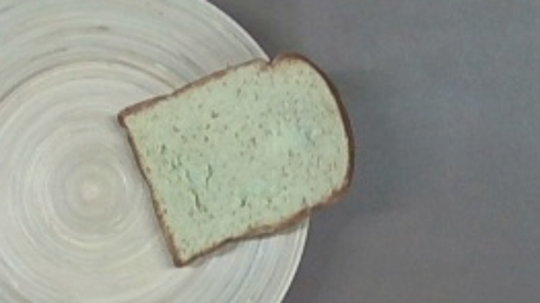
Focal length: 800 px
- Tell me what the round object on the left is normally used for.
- It is normally used for holding or serving food.
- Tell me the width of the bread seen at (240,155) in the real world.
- 139 millimetres
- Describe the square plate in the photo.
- The plate is round, not square, with pale circular streaks.
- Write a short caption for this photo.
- Slice of bread on a plate's edge
